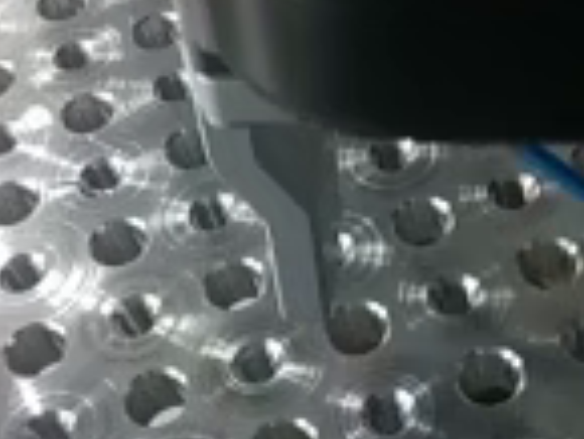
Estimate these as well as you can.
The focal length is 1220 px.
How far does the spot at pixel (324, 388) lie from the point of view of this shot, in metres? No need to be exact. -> 0.16 metres
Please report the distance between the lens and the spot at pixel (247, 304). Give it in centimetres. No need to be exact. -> 18 centimetres
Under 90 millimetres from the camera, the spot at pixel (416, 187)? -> nope
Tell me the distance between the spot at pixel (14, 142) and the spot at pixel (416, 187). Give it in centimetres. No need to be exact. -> 7 centimetres
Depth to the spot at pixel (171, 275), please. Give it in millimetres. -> 182 millimetres
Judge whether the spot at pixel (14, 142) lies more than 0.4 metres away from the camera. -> nope
